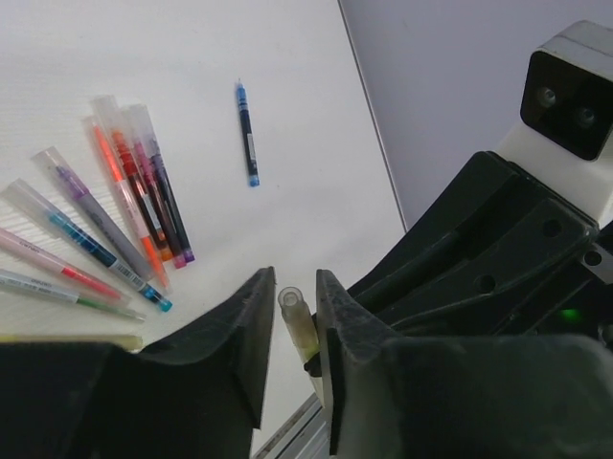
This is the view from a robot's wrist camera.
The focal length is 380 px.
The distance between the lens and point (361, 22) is 67.1 centimetres.
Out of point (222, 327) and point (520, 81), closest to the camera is point (222, 327).
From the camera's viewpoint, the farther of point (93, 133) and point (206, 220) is point (206, 220).
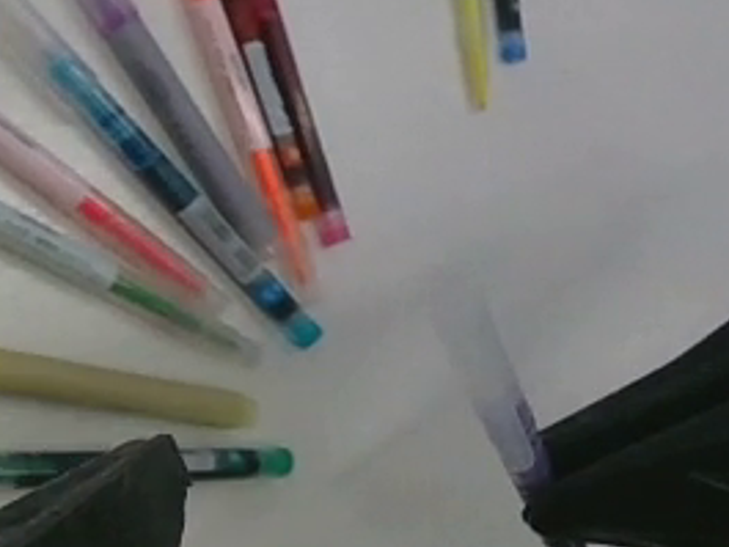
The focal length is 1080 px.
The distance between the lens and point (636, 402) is 23.1 centimetres.
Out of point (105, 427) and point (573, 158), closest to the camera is point (105, 427).
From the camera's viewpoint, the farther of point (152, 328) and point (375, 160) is point (375, 160).
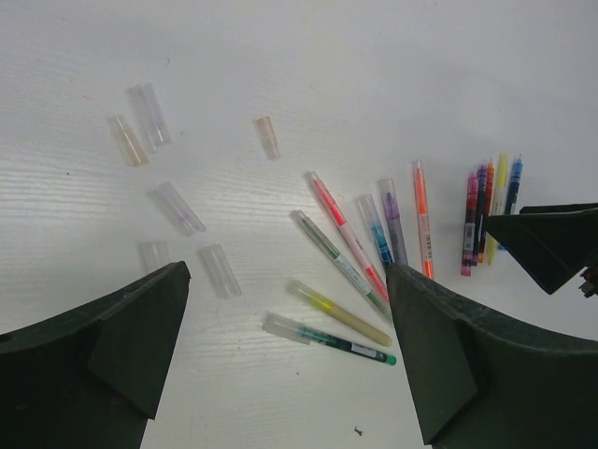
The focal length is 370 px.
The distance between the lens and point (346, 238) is 32.3 centimetres.
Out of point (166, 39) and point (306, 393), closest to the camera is point (166, 39).
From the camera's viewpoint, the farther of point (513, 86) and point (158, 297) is point (513, 86).
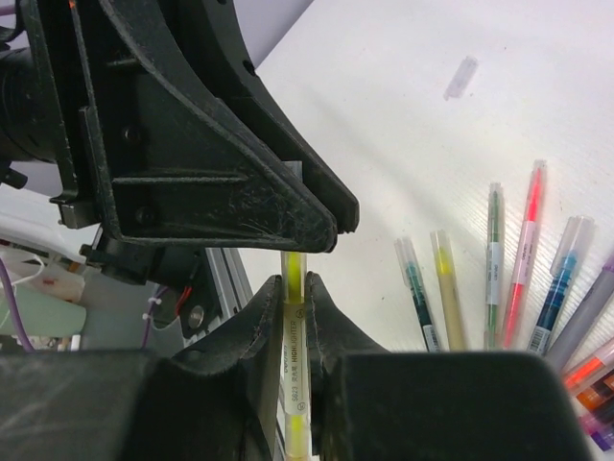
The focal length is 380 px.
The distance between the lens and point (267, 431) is 7.0 centimetres.
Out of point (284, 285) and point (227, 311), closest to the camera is point (284, 285).
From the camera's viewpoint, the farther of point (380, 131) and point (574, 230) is point (380, 131).
